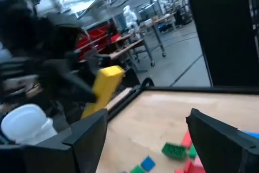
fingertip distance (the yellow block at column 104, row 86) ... 0.10 metres
